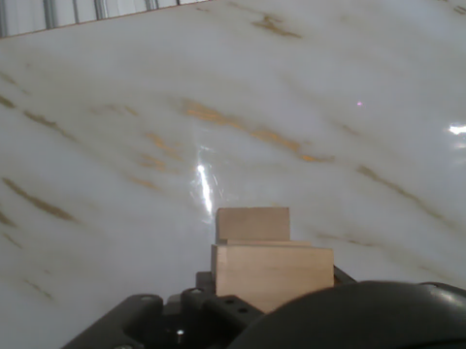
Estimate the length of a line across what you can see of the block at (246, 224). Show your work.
Real span ~ 4.7 cm
Endpoints: (217, 224), (288, 224)
Apparent span = 288 - 217 = 71 px
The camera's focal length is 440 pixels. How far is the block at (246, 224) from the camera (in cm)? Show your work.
Distance from the camera = focal length * real span / apparent span = 440 * 4.7 / 71 = 29.1 cm
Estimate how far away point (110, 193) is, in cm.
35.4
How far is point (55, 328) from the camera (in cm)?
33.7
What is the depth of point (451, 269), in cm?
33.4
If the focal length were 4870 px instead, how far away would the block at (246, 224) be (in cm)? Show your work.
Distance from the camera = focal length * real span / apparent span = 4870 * 4.7 / 71 = 322.4 cm
